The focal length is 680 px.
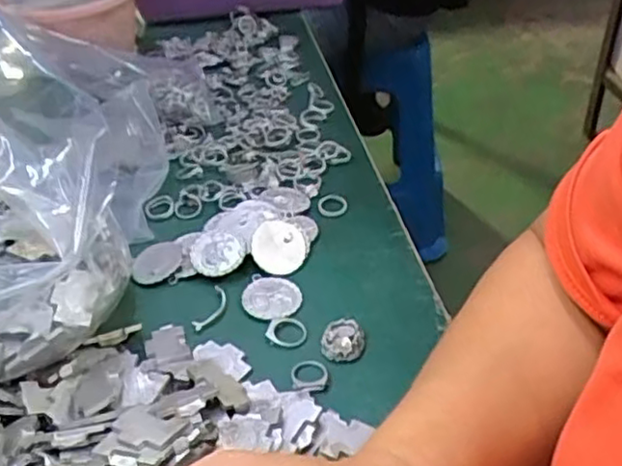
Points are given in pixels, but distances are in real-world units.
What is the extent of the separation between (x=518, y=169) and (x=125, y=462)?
4.826ft

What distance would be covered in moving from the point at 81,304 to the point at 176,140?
219mm

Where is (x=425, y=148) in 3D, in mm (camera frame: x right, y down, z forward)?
(212, -157, 1269)

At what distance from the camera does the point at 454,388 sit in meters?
0.284

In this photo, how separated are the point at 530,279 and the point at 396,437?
0.112m

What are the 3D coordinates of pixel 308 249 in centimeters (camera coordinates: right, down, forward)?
(-0.2, 1.1, 46.1)

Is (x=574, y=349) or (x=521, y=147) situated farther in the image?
(x=521, y=147)

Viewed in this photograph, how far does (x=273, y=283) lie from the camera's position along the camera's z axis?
1.432ft

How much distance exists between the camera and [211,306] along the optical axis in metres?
0.424

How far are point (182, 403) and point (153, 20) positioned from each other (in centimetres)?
49.6

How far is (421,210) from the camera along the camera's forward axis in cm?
132.0

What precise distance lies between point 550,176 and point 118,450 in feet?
4.994

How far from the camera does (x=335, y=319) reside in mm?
409

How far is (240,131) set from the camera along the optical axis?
1.858ft

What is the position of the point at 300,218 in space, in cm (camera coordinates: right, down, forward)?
(-0.8, -1.1, 48.0)

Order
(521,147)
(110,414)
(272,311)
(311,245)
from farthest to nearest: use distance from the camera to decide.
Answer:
(521,147)
(311,245)
(272,311)
(110,414)

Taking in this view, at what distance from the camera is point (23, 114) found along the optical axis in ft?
1.780

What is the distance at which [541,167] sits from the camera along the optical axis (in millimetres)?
1653

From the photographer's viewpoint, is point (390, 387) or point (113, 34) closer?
point (390, 387)

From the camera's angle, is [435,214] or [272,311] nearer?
[272,311]

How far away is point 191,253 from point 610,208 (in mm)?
269

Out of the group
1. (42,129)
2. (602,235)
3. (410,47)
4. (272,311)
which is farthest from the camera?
(410,47)

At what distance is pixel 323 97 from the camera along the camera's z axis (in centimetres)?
59.2
